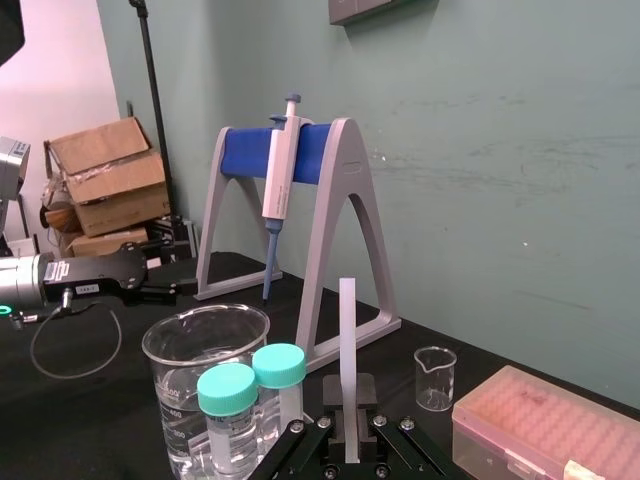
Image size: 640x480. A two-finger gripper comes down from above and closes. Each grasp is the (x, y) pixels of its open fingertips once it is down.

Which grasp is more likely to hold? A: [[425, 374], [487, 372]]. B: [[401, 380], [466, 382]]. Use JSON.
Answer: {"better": "B", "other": "finger_hits_object"}

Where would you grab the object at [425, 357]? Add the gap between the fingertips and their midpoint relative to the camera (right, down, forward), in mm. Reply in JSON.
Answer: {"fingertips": [[403, 379], [466, 387]], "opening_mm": 59, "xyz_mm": [107, 133, 381]}

